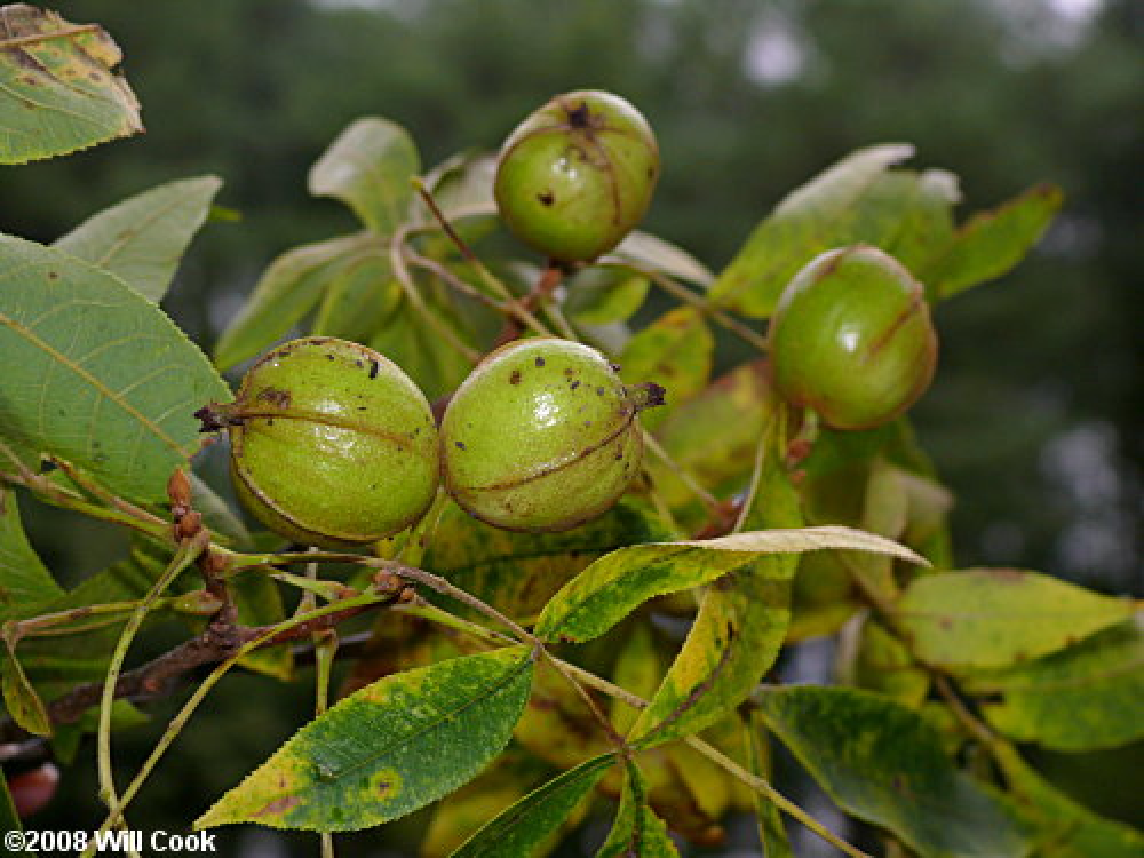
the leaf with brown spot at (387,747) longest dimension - 6 cm
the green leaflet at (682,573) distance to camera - 28 cm
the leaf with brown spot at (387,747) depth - 26 cm
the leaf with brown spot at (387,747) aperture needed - 2 cm
